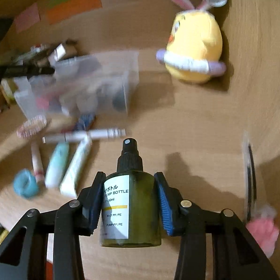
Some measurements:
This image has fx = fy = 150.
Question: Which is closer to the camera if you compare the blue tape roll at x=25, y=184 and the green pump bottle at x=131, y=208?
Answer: green pump bottle

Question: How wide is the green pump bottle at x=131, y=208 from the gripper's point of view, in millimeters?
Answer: 37

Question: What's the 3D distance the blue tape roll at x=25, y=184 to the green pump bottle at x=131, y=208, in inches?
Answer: 6.6

